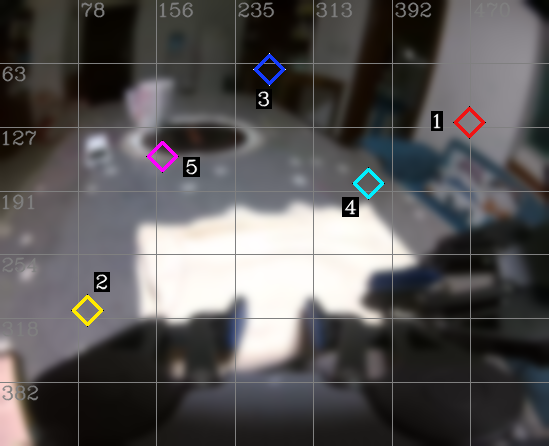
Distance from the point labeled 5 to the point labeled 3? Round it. Close to 2.21 metres.
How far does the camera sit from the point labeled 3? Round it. The point labeled 3 sits about 2.02 metres away.
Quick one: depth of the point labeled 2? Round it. Looks like 0.16 metres.
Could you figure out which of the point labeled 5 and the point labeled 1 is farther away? That's the point labeled 1.
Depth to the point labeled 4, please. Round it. The depth is 0.44 metres.
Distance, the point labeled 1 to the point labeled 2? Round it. About 2.09 metres, straight-line.
